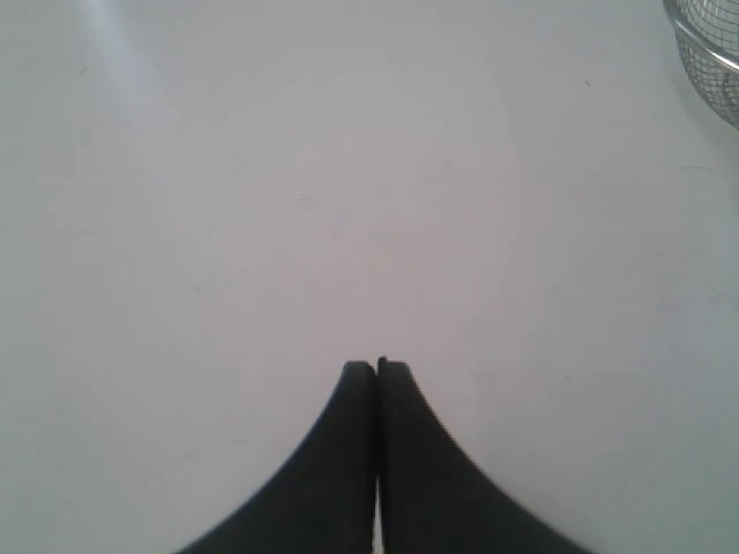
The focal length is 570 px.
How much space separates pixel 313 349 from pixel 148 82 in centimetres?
26.4

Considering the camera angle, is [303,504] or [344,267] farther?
[344,267]

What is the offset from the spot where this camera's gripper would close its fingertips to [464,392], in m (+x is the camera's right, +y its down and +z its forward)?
(0.037, 0.026, 0.110)

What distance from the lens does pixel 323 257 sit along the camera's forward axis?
0.931 ft

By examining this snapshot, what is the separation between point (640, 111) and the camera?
1.139 ft

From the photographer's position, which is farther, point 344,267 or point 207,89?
point 207,89

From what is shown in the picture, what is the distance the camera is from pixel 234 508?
8.15 inches

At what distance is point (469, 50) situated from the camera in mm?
408

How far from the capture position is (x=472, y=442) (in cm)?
21.6

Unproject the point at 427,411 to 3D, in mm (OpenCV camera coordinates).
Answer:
(10, 27, 95)

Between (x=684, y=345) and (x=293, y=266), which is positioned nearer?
(x=684, y=345)

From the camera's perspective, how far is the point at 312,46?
427 millimetres

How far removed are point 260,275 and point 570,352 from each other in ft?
0.481

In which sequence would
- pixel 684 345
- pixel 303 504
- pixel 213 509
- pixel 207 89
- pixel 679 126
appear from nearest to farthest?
1. pixel 303 504
2. pixel 213 509
3. pixel 684 345
4. pixel 679 126
5. pixel 207 89

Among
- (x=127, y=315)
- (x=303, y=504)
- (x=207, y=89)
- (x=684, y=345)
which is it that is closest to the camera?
(x=303, y=504)

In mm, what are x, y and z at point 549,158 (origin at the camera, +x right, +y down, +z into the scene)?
(103, -52, 324)

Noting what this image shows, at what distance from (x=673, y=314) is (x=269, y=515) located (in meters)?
0.233

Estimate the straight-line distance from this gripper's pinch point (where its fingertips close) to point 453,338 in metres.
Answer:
0.133

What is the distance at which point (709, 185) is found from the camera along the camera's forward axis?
302 mm

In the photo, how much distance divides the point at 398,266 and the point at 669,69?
0.791ft

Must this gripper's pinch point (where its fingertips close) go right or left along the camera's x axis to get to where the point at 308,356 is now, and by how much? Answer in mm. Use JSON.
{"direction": "left", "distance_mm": 28}

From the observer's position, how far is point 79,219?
314 mm

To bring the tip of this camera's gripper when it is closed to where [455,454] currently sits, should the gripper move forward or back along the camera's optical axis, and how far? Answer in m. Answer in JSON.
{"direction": "back", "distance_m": 0.038}

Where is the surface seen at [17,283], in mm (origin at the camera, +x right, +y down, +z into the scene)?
(-174, 16, 285)

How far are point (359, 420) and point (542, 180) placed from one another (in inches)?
9.86

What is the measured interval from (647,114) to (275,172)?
225mm

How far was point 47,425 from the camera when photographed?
0.764 ft
